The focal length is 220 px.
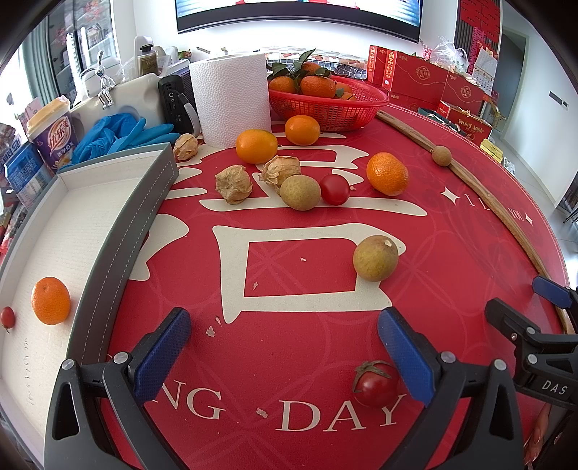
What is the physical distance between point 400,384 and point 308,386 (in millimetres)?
49

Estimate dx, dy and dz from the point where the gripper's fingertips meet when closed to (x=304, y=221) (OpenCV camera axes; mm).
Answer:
(15, -52, 21)

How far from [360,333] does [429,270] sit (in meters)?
0.069

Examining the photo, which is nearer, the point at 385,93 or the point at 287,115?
the point at 287,115

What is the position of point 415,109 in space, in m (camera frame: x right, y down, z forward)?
(0.834, -0.871, 1.021)

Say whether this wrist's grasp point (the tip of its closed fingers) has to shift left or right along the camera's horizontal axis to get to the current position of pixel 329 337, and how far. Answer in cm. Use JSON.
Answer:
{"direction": "right", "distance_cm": 2.4}

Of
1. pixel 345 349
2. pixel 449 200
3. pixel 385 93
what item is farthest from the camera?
pixel 385 93

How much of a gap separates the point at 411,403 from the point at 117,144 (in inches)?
13.37

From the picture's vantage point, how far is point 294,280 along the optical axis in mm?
125

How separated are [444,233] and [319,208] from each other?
10.7 centimetres

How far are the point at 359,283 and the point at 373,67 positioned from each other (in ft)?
5.042

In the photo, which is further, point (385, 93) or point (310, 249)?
point (385, 93)

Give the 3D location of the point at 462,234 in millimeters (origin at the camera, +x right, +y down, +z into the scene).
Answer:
(154, -11, 146)

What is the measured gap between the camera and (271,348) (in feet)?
0.337

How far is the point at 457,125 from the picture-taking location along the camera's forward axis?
0.845 metres

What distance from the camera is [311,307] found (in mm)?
116

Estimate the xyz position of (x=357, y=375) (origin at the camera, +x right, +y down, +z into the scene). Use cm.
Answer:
(3.6, 6.3, 9.2)

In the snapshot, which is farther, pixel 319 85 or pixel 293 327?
pixel 319 85

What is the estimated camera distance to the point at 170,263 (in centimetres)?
13.1

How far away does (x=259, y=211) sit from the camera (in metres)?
0.157

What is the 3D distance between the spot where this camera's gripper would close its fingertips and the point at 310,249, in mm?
38

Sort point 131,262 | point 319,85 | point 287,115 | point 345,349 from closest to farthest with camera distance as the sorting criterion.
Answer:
1. point 345,349
2. point 131,262
3. point 319,85
4. point 287,115

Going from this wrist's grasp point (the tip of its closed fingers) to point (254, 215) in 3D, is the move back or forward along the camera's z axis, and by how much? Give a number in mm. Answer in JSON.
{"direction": "forward", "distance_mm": 24}

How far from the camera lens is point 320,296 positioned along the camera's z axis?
119 millimetres

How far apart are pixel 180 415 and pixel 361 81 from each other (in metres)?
1.626

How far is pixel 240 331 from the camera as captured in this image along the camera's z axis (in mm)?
108

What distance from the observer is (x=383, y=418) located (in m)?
0.078
